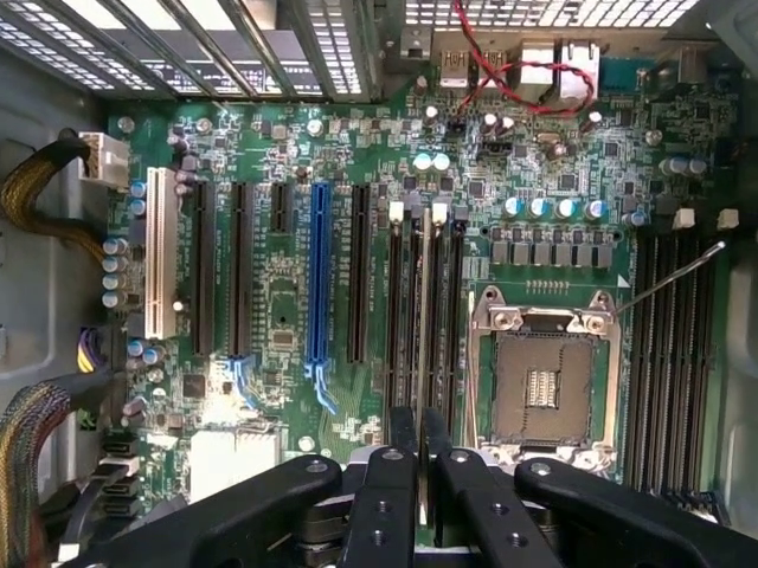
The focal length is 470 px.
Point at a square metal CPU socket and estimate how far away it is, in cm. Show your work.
Position in the image: (543, 387)
Endpoints: (539, 444), (546, 333)
Size in the image = sqrt((546 - 539)^2 + (444 - 333)^2) = 111 px
Actual size: about 5.7 cm
Depth = focal length * actual size / size in the image = 470 * 5.7 / 111 = 24.1 cm
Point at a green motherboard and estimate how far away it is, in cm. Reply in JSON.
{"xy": [391, 170], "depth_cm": 23.6}
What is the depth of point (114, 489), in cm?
24.0
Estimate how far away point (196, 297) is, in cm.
23.2
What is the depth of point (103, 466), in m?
0.24
